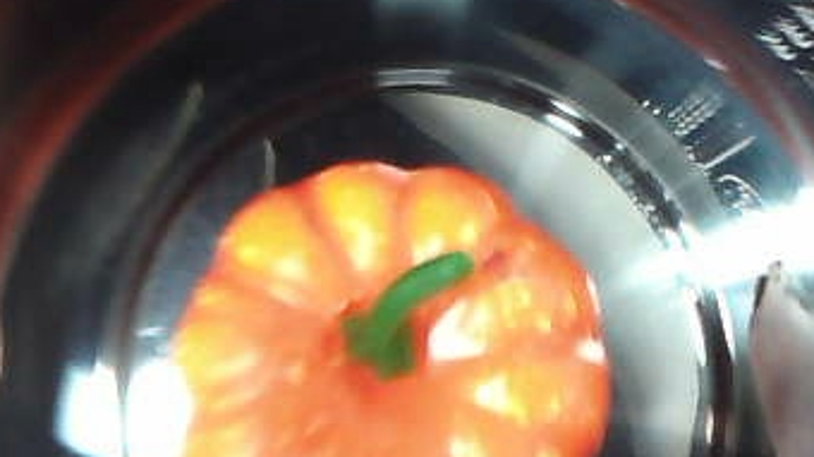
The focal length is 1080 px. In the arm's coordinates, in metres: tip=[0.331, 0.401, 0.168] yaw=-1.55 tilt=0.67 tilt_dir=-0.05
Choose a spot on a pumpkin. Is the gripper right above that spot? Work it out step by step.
Pumpkin: pixel (391, 381)
Spot straight below the gripper: (367, 320)
Offset right in the image ≈ 0.005 m
Offset up in the image ≈ -0.008 m
Image right, in the arm's axes = (cos(yaw), sin(yaw)) = (cos(-1.55), sin(-1.55)) = (0.021, -1.000)
Image up, in the arm's axes = (-sin(yaw), cos(yaw)) = (1.000, 0.021)
Move = offset right × image right + offset up × image up = 0.005 × (0.021, -1.000) + (-0.008) × (1.000, 0.021) = (-0.008, -0.005) m
Target = tip + move = (0.331, 0.401) + (-0.008, -0.005) = (0.323, 0.396) m
Length of the move = √((-0.008)² + (-0.005)²) = 0.009 m
Lined up (within 0.02 m)? 0.009 < 0.02, so yes
